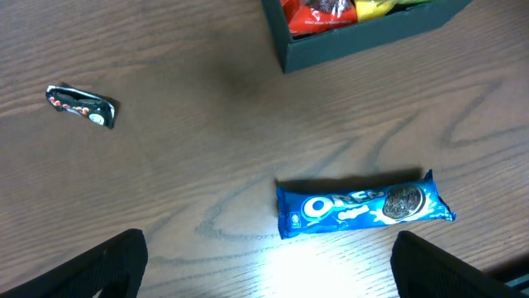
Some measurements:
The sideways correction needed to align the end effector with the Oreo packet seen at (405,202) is 14.2 cm to the right.
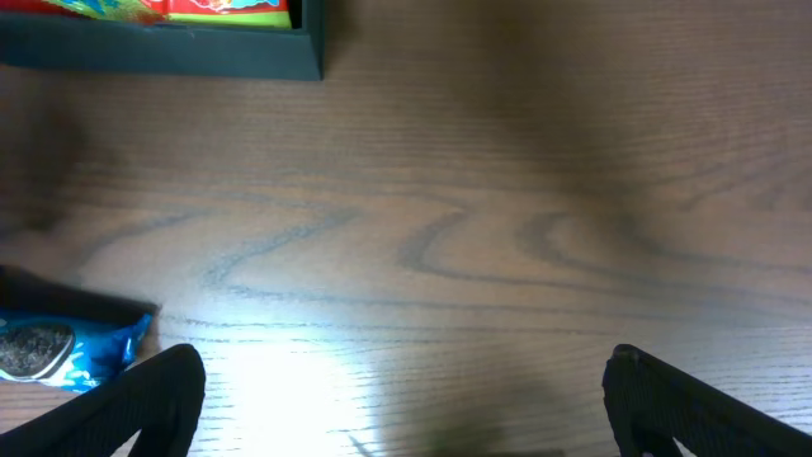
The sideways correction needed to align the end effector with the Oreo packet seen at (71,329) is 20.0 cm to the left.
